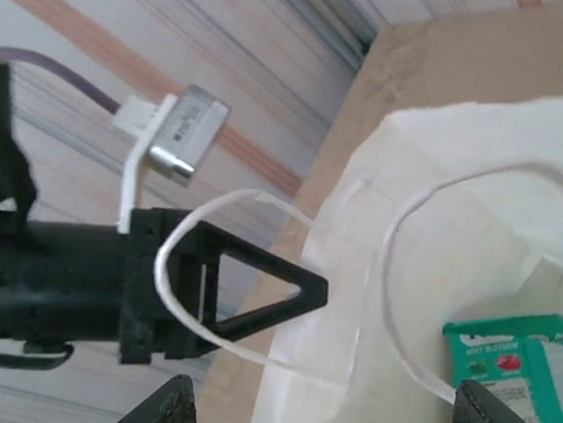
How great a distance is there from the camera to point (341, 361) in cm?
29.0

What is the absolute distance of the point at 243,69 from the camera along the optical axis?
2.454 feet

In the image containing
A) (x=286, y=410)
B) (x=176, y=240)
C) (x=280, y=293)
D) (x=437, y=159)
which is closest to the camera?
(x=176, y=240)

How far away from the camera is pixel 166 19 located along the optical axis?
2.213 ft

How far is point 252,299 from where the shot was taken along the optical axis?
0.723 m

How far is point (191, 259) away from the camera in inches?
9.27

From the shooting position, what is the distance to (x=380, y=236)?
1.003 ft

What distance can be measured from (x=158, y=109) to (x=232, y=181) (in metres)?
0.513

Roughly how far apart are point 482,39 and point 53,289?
592 mm

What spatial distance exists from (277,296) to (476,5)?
0.455 metres

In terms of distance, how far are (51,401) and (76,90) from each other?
381 mm

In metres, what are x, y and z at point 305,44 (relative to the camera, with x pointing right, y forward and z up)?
(0.037, 0.803, 0.254)

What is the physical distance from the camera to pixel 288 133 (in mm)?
811

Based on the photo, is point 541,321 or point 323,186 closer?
point 541,321

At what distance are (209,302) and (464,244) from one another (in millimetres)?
191

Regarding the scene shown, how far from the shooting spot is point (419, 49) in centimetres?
71.6

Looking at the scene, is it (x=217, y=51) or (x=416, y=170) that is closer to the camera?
(x=416, y=170)

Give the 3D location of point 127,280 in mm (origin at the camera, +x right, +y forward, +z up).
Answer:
(-62, 216, -28)

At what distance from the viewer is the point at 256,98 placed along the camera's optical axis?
0.769 m

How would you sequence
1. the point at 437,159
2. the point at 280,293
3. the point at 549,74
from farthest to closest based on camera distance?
the point at 280,293 → the point at 549,74 → the point at 437,159

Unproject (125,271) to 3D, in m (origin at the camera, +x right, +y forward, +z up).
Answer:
(-0.069, 0.235, -0.026)

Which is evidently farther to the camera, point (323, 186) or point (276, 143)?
point (276, 143)

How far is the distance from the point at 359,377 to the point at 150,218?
0.509ft
